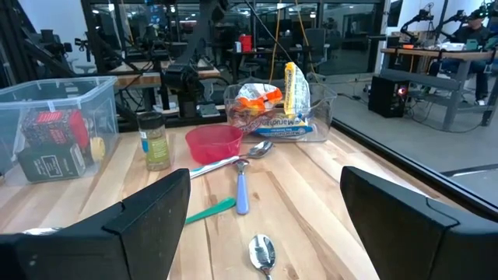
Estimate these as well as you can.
For it to be horizontally centred in the picture, the black-lidded spice jar would have to travel to the right.
The striped teal-and-white handle is the target; the vertical direction the black-lidded spice jar needs to travel in the image is down.
